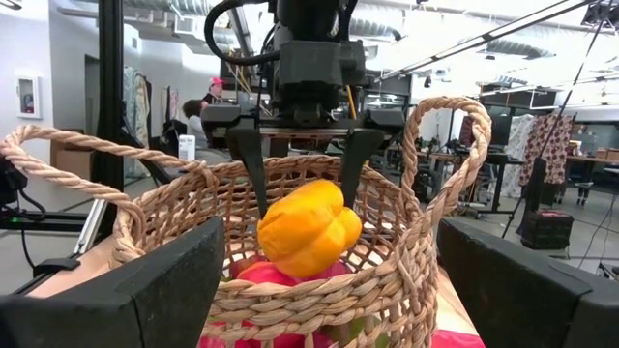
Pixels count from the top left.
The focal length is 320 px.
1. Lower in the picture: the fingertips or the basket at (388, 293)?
In the picture, the basket at (388, 293) appears lower than the fingertips.
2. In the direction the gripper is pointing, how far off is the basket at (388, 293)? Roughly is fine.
Approx. 29 millimetres.
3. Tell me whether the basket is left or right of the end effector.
Confirmed: right.
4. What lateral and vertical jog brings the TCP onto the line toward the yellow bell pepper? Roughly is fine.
It needs 5 millimetres left and 72 millimetres down.
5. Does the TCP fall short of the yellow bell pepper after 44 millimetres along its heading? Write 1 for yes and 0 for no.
1
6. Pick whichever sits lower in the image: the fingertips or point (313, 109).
In the image, the fingertips appear lower than point (313, 109).
